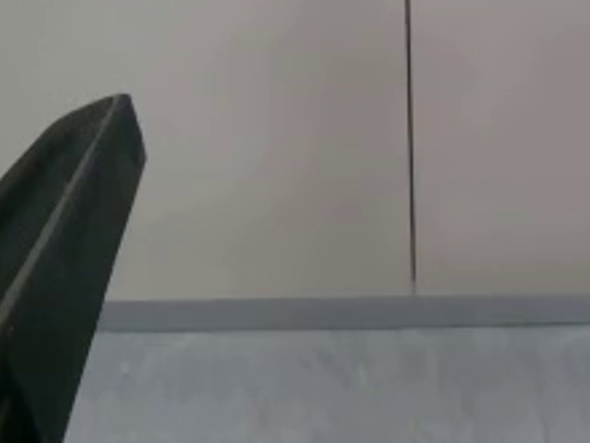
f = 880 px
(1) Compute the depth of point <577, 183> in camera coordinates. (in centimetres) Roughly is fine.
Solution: I'd say 72 cm.
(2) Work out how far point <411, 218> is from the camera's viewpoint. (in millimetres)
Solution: Somewhere near 763 mm.
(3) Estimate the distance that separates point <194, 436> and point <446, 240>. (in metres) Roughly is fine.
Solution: approx 0.31 m
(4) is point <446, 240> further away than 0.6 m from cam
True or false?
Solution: True
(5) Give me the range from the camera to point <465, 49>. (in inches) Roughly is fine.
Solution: 25 in, roughly.
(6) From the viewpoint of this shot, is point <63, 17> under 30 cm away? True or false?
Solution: False
